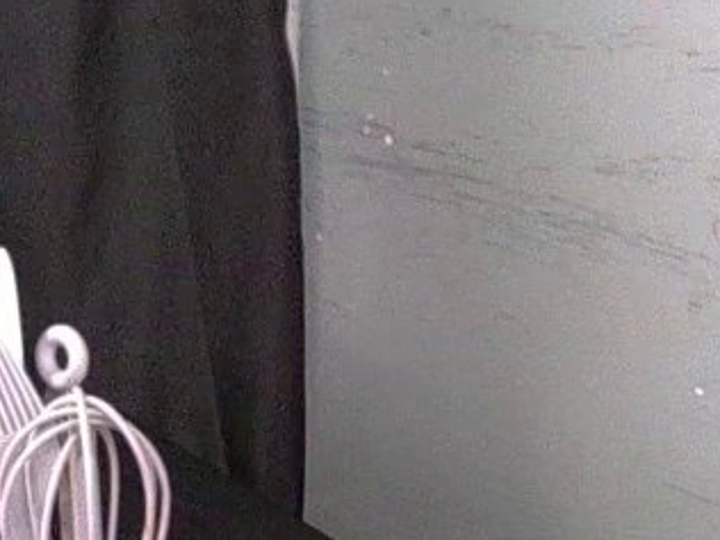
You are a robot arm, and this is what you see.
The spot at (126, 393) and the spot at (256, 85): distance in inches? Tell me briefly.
13.5 inches
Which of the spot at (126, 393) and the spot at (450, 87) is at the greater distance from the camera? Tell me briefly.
The spot at (126, 393) sits farther back.
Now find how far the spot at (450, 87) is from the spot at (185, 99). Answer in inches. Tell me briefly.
9.9 inches or so.
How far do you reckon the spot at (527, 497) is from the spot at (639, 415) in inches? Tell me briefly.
The distance is about 6.0 inches.
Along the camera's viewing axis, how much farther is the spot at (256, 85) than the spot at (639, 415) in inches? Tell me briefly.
by 5.3 inches
